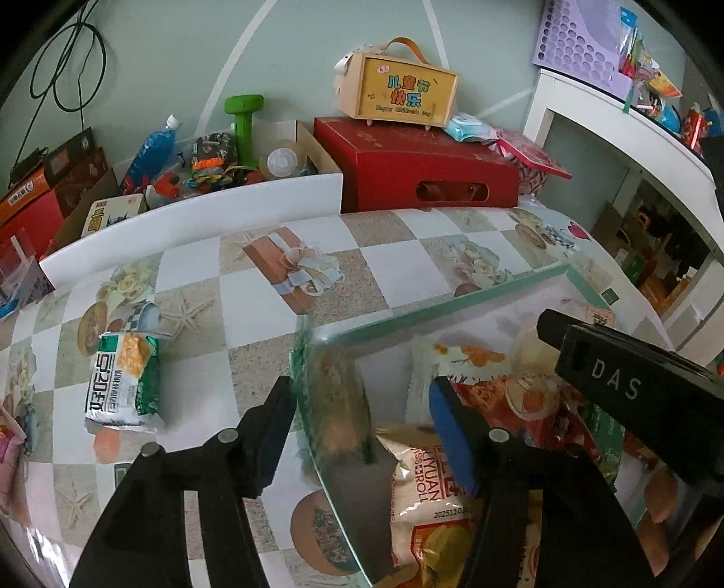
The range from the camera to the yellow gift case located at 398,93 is 381 millimetres.
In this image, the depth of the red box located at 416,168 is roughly 348 millimetres.
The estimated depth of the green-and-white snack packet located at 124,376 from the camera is 122 millimetres.
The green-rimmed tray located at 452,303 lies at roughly 187 millimetres from the camera.
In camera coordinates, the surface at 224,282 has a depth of 201 millimetres.
